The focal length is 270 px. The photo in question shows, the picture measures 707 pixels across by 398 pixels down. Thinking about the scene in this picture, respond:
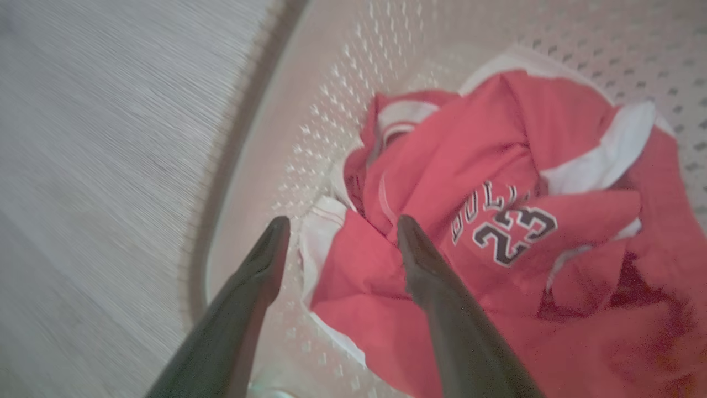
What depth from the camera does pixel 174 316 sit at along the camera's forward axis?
1.097ft

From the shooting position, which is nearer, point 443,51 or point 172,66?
point 443,51

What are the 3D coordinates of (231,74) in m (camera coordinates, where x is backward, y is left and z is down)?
(-0.300, 0.134, -0.130)

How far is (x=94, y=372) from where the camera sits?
1.222 ft

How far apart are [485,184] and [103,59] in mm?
471

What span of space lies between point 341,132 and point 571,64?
0.164 m

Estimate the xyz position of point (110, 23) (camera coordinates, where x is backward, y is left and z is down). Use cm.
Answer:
(-33.2, 31.2, -21.6)

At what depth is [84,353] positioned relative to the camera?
37.3 centimetres

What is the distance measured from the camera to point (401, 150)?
0.185 meters

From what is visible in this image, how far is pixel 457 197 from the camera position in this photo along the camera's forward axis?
0.548 ft

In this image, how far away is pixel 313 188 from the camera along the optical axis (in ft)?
0.674

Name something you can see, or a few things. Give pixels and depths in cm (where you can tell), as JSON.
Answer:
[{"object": "clothing", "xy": [496, 166], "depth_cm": 16.2}, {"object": "basket wall", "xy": [331, 83]}]

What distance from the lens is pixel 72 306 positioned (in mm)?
372

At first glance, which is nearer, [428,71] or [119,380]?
[428,71]

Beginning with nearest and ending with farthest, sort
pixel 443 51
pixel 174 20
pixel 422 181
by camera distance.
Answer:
pixel 422 181
pixel 443 51
pixel 174 20

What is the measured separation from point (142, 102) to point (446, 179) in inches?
14.59

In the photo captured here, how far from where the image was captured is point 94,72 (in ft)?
1.115

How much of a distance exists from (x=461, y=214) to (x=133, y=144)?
0.387 metres
